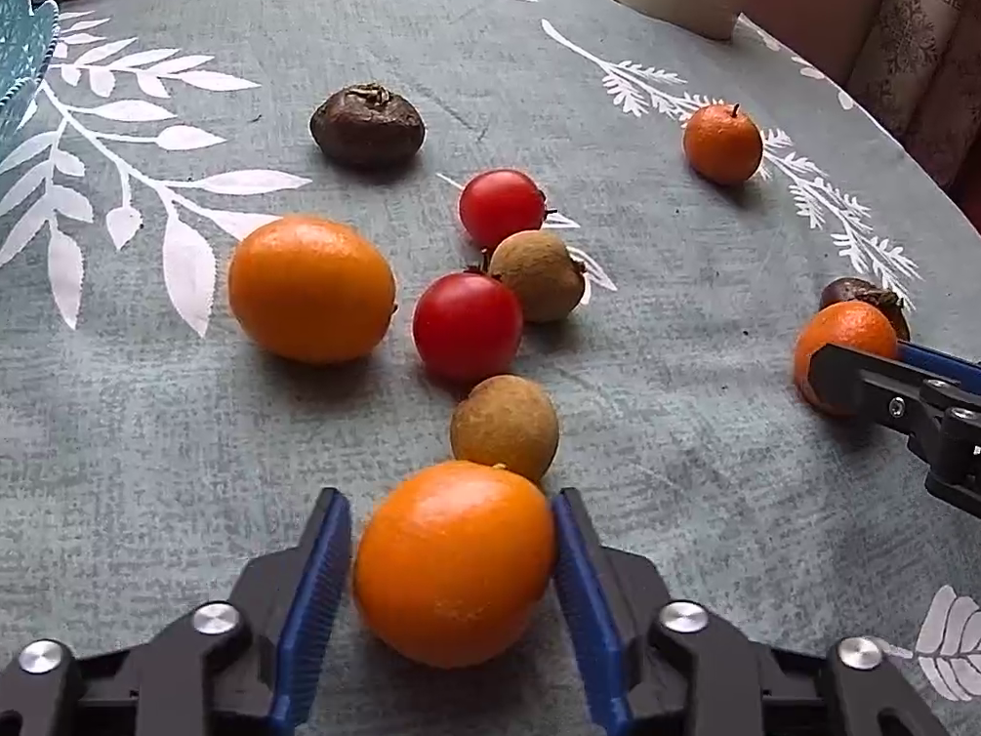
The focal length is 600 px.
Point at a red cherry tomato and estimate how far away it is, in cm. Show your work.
Position in the image: (464, 317)
Edges: (416, 344), (520, 309)
Span in pixels = √((520 - 416)² + (344 - 309)²) = 110 px
Real span ≈ 2.8 cm
Depth = focal length · real span / span in pixels = 600 · 2.8 / 110 = 15.3 cm
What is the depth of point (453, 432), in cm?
13.3
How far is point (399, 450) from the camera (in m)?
0.14
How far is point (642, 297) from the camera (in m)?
0.20
